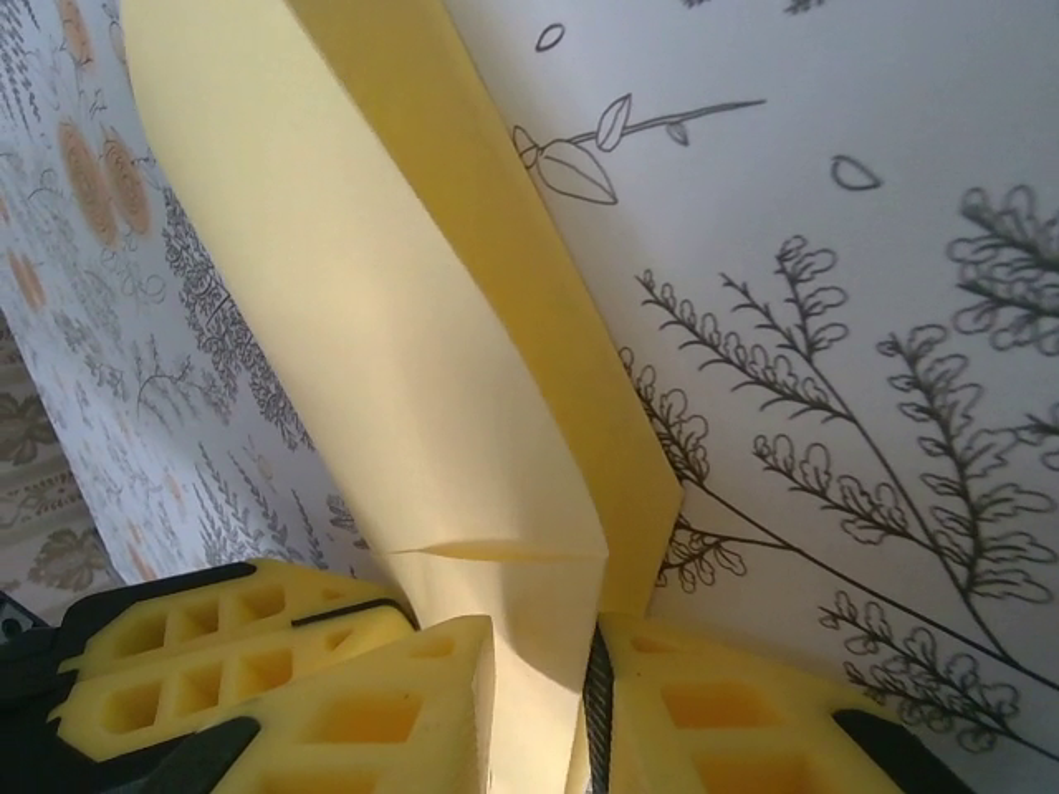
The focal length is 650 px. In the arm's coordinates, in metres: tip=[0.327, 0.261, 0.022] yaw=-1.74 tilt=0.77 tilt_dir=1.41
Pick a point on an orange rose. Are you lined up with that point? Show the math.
Orange rose: pixel (83, 169)
Where the gripper would land if it went straight down: (545, 639)
Offset right in the image: about -0.211 m
Offset up in the image: about 0.051 m
Image right, in the arm's axes = (cos(yaw), sin(yaw)) = (cos(-1.74), sin(-1.74)) = (-0.168, -0.986)
Image up, in the arm's axes = (-sin(yaw), cos(yaw)) = (0.986, -0.168)
Move = offset right * image right + offset up * image up = -0.211 * (-0.168, -0.986) + 0.051 * (0.986, -0.168) = (0.086, 0.199) m
New position = tip + move = (0.327, 0.261) + (0.086, 0.199) = (0.413, 0.460) m
Length of the move = sqrt(0.086^2 + 0.199^2) = 0.217 m
Lined up (within 0.02 m)? 0.217 >= 0.02, so no
